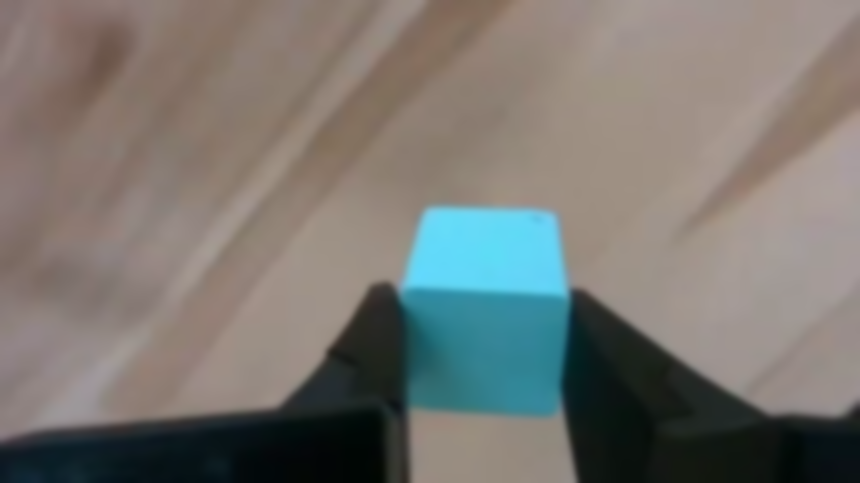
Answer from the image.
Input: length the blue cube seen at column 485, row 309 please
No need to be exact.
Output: Maybe 4 cm.
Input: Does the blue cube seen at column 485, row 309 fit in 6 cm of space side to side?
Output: Yep
